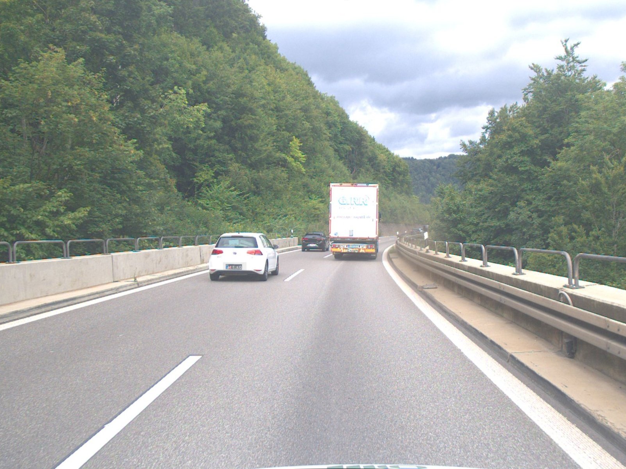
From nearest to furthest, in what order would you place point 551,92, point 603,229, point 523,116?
point 603,229, point 551,92, point 523,116

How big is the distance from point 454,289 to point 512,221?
116 ft

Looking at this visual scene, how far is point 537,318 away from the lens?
8.62 m

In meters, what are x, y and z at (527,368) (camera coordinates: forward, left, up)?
(6.94, -2.39, -1.43)

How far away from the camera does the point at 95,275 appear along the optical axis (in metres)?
16.0

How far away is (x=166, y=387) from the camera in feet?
20.4

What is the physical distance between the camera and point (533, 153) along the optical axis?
53.9 metres

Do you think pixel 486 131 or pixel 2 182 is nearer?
pixel 2 182

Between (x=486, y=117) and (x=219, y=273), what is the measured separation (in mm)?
66716

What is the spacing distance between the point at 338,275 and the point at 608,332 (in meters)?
16.1

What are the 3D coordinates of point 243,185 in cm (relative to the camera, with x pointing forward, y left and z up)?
(6613, 718, 487)

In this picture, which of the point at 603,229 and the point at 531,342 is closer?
the point at 531,342

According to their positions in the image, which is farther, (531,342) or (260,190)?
(260,190)

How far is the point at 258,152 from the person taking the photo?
72.6m

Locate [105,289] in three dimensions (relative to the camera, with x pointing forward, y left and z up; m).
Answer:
(15.00, 4.82, -1.22)

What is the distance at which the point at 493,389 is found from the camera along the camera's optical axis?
244 inches

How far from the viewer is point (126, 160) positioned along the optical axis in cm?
2345

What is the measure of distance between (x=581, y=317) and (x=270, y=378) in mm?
3349

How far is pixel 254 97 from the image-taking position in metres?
71.2

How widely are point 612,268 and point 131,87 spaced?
20.6 metres

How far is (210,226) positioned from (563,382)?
42.4 m

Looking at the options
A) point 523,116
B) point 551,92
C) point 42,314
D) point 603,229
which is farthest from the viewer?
point 523,116

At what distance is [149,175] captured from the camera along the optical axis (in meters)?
27.3
